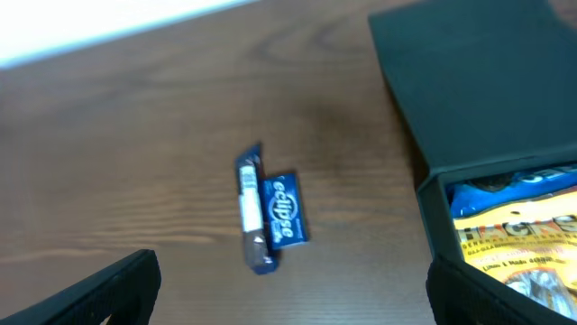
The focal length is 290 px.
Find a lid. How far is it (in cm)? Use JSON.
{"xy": [478, 57], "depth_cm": 32.7}
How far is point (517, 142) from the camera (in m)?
0.241
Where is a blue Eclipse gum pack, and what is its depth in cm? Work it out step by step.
Pixel: (283, 206)
Edge pixels: (277, 176), (289, 244)
Span in pixels = sqrt((289 - 277)^2 + (244 - 176)^2) = 69 px
Physical span ≈ 7.6 cm
Depth = focal length * physical span / span in pixels = 290 * 7.6 / 69 = 31.9 cm
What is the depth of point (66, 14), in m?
0.465
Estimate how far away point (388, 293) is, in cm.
29.7
